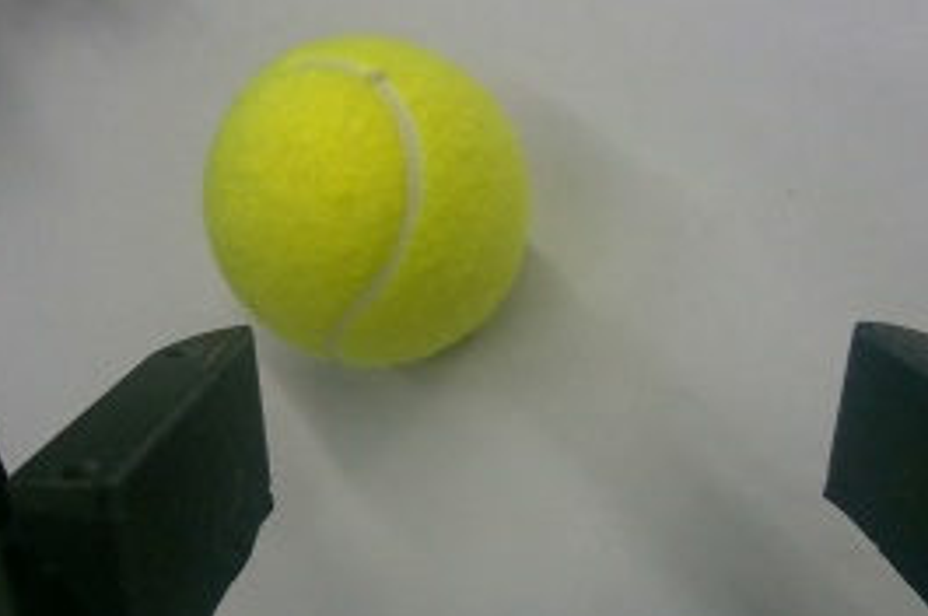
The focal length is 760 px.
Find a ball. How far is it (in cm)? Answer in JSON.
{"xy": [369, 201], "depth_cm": 12.9}
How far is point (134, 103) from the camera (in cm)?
26.3
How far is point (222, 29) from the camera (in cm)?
26.4
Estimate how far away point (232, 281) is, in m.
0.14
